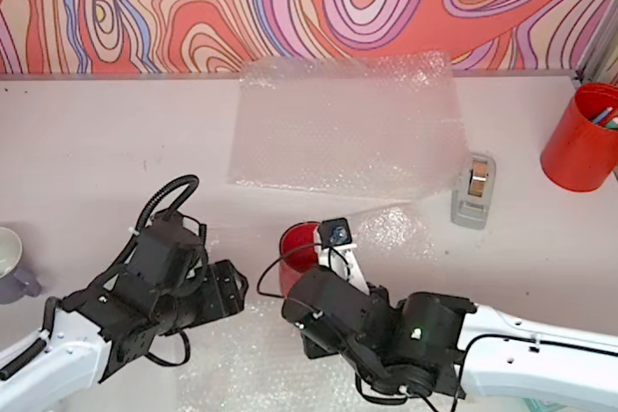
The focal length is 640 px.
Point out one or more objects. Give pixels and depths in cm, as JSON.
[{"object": "flat bubble wrap sheet stack", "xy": [392, 119], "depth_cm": 114.7}, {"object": "red pen holder cup", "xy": [587, 148], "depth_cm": 98.8}]
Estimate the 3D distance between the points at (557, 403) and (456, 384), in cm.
7.5
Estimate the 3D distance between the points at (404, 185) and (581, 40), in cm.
48.3
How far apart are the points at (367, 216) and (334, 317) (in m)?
0.446
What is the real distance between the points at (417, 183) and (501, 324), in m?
0.545
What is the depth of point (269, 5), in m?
1.157
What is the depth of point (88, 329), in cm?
58.9
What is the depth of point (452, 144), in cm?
109.4
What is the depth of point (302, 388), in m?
0.862
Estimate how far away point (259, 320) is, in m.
0.925
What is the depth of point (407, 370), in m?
0.544
